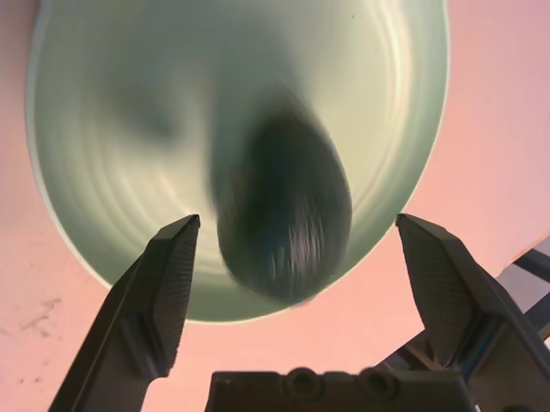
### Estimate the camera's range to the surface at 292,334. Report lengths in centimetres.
25.5

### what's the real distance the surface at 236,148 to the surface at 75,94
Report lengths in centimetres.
6.9

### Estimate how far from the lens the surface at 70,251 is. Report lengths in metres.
0.153

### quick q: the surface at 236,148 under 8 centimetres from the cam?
no

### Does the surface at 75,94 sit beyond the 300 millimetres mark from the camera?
no

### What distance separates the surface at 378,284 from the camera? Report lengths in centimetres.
28.0

